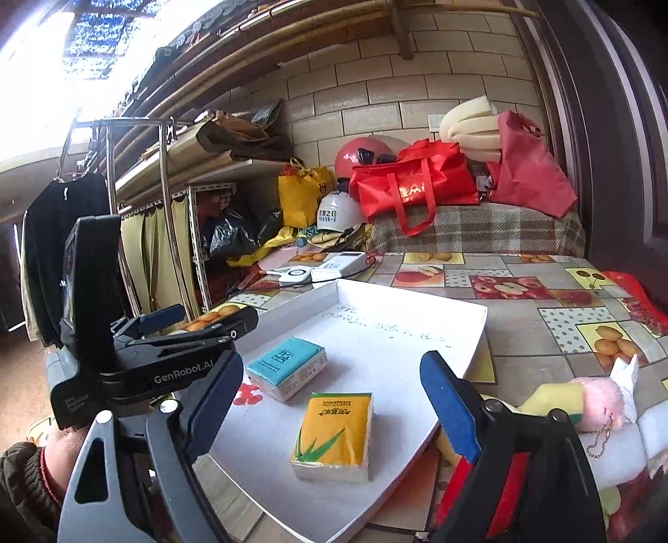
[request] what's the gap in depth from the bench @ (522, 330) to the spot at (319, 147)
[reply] 850 mm
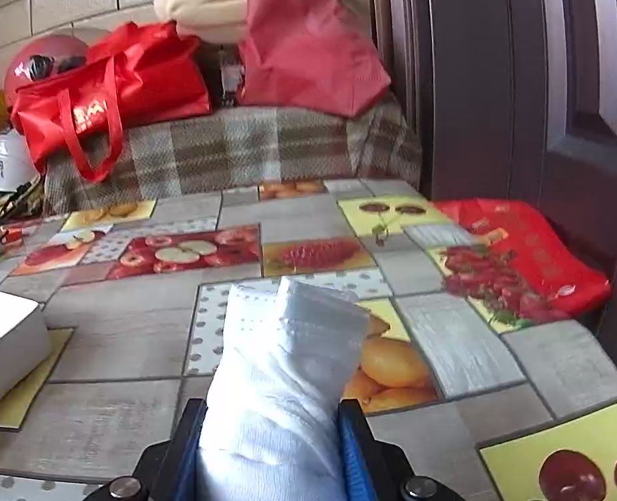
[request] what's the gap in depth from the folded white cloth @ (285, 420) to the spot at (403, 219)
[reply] 392 mm
